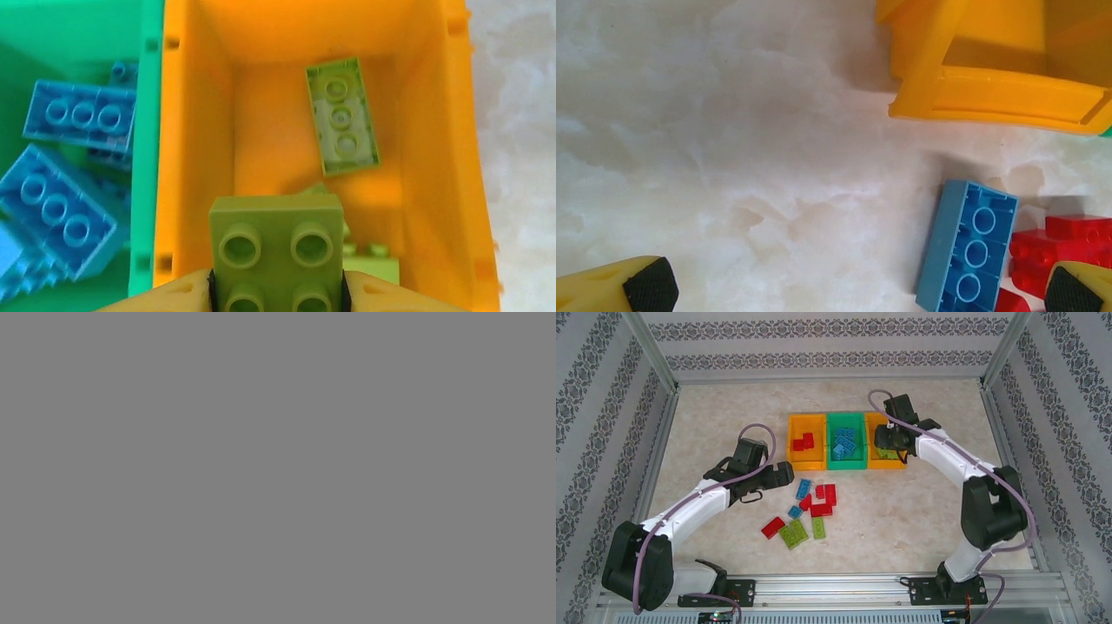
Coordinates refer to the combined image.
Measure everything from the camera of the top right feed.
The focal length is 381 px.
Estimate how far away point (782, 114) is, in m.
0.176
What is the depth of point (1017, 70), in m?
0.218
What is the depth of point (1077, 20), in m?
0.197
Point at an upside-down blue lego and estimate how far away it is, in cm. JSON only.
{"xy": [968, 252], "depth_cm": 18.5}
